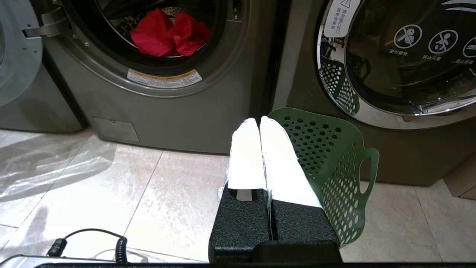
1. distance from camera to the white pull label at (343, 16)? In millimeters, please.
516 mm
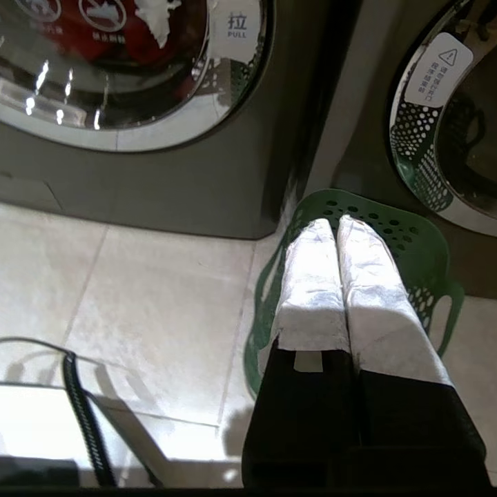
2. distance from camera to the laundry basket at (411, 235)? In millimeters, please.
819 mm
